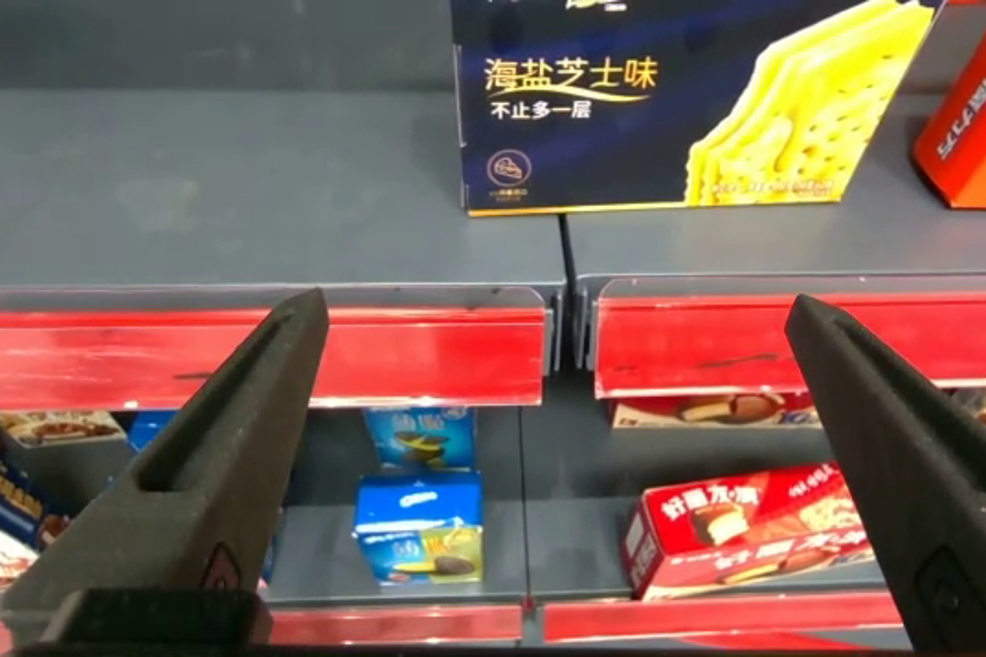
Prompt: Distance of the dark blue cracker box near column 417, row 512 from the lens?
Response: The depth is 452 mm.

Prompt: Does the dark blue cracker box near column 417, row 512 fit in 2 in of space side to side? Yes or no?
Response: No

